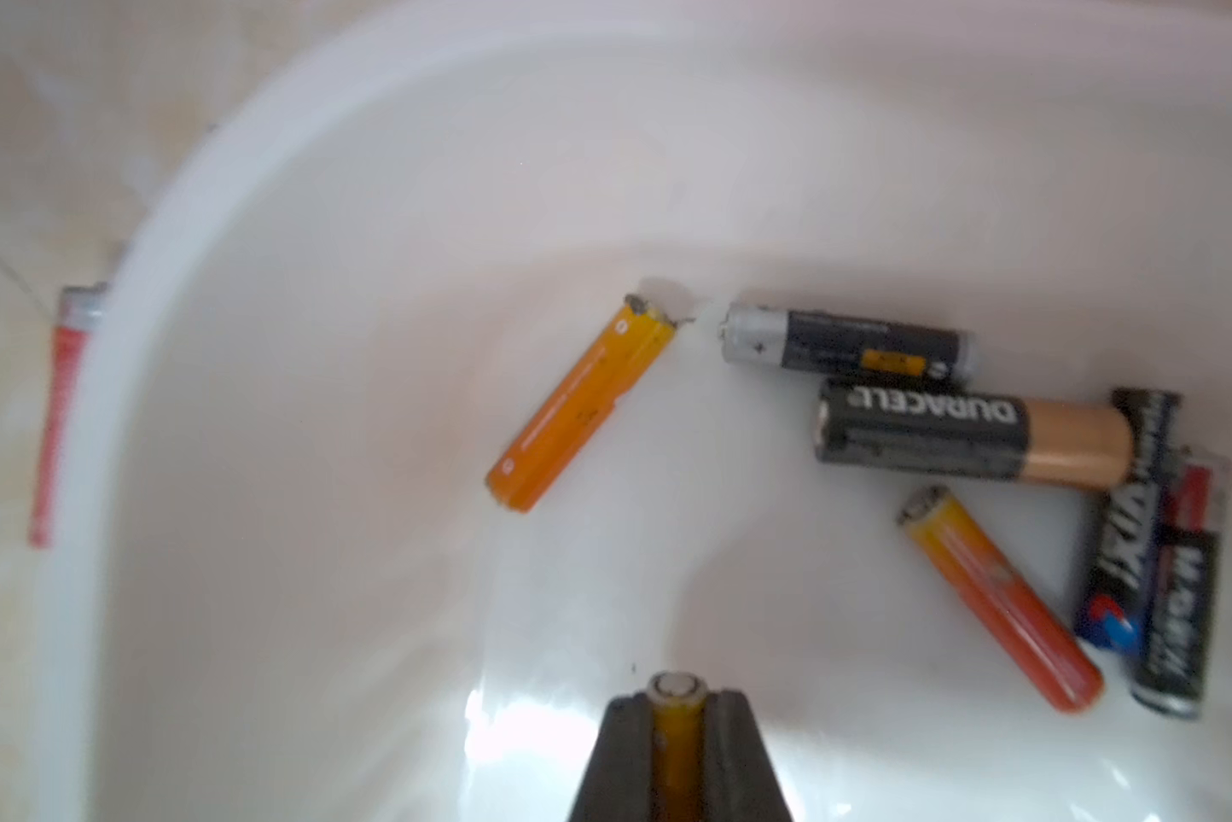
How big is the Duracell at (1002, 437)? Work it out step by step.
True span ≈ 5.1 cm
Edges: (817, 419), (1131, 450)
Span in the image = √((1131 - 817)² + (450 - 419)²) = 316 px
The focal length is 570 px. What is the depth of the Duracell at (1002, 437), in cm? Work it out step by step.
Depth = focal length × true span / span in the image = 570 × 5.1 / 316 = 9.2 cm
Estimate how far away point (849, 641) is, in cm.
11.0
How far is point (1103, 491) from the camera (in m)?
0.10
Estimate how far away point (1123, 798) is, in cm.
10.8
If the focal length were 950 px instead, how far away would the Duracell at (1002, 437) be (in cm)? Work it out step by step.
Depth = focal length × true span / span in the image = 950 × 5.1 / 316 = 15.3 cm
